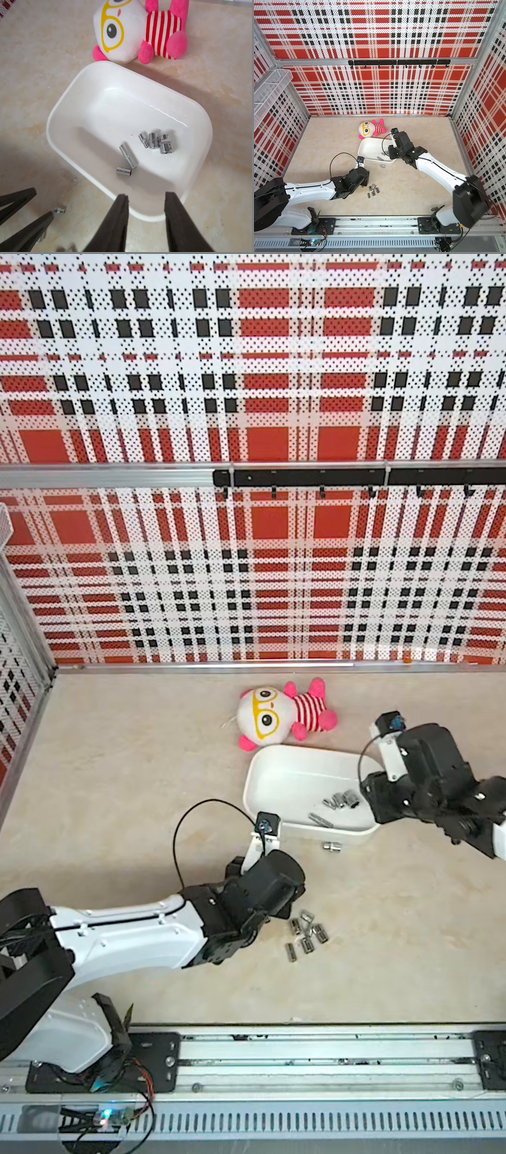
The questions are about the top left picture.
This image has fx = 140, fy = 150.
Looking at the image, is the short socket at (124, 171) situated on the gripper's left or right? Return JSON. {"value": "left"}
How far past the fingertips, in the pointing direction, is the short socket at (124, 171) (millimetres)? Return JSON. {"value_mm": 127}
